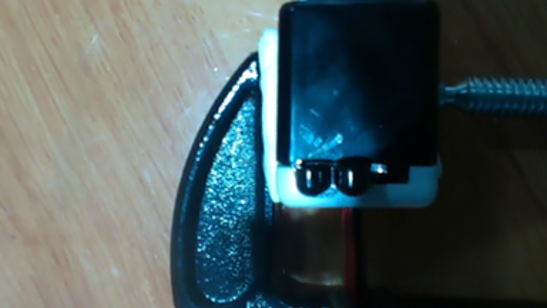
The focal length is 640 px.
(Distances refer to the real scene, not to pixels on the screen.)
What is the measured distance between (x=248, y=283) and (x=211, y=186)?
41mm

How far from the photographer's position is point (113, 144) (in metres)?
0.27

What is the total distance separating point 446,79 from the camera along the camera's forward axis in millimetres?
256

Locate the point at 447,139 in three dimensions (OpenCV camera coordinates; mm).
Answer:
(69, -6, 259)

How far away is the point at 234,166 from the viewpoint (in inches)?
9.75

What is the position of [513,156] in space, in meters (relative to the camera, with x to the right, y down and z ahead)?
(0.094, 0.001, 0.258)

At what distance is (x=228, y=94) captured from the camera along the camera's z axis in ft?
0.80

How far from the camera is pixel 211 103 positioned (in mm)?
262

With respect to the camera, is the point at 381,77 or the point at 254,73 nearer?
the point at 381,77

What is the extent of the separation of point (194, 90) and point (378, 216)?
0.297 feet

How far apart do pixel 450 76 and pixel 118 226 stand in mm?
148

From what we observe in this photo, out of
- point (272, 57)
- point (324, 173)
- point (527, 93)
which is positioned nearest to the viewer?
point (324, 173)

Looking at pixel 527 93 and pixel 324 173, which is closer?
pixel 324 173

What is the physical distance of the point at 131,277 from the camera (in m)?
0.27

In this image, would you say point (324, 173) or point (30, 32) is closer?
point (324, 173)

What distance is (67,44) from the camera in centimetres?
26.3

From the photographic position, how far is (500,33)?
0.25 m

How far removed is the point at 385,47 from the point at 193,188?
4.09 inches

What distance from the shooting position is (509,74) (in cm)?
25.5

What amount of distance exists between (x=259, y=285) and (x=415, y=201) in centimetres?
9.3

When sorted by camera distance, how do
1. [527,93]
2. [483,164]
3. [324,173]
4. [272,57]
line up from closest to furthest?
[324,173] → [272,57] → [527,93] → [483,164]

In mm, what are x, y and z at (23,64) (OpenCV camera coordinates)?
(-104, -37, 264)

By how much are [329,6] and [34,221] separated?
0.543 ft
